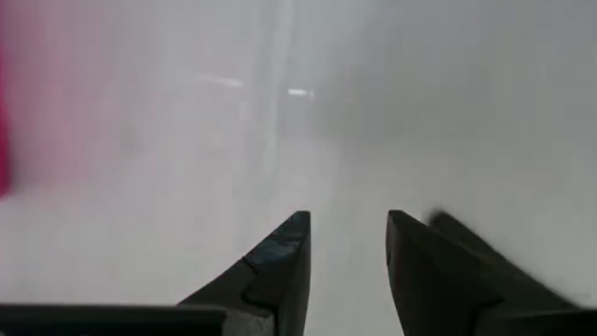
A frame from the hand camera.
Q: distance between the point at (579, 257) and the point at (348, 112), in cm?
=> 15.8 cm.
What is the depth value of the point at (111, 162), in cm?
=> 24.2 cm.
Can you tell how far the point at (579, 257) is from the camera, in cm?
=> 21.4 cm.
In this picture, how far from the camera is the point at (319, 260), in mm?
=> 240 mm.
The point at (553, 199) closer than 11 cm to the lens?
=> No.
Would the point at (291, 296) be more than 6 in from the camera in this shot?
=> No.
